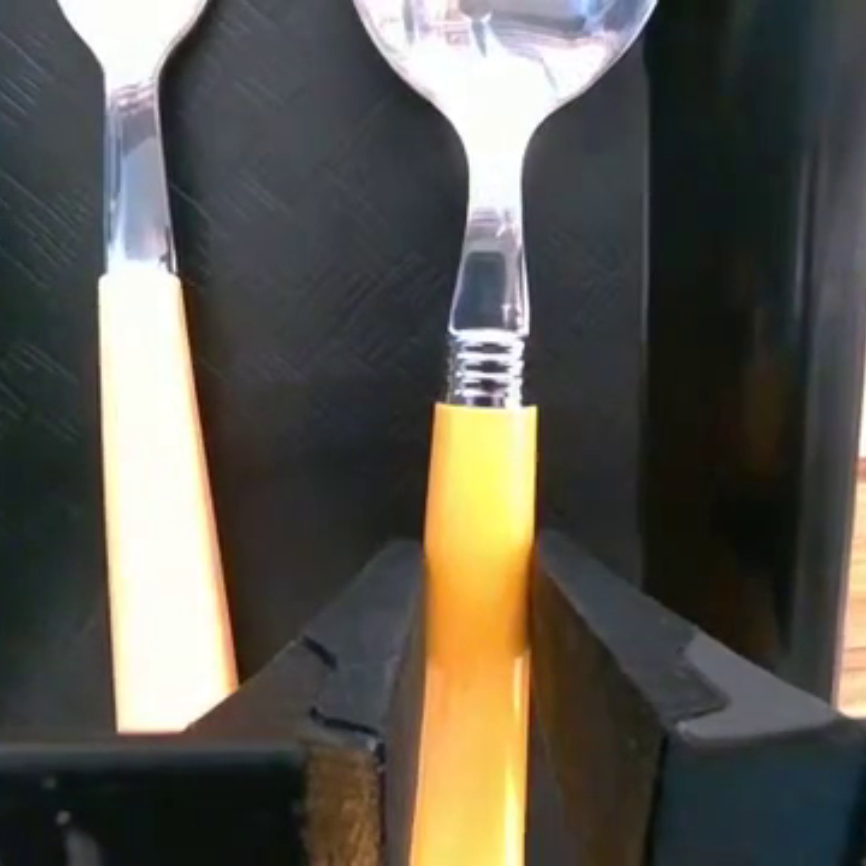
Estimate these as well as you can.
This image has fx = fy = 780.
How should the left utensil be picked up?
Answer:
Grip it by its handle.
Per the end effector's camera, does it need to go up or down to point at the light orange handle at pixel (155, 458)?
Answer:
up
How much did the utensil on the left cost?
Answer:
Can't tell from the photo.
Should the end effector go left or right so it's aligned with the light orange handle at pixel (155, 458)?
Answer:
left
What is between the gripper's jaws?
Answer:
The orange-yellow handle of a metal utensil that looks like a spoon is between the jaws.
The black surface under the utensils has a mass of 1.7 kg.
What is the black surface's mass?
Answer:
1.7 kg
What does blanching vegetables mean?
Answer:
Briefly boiling, then cooling in ice water.
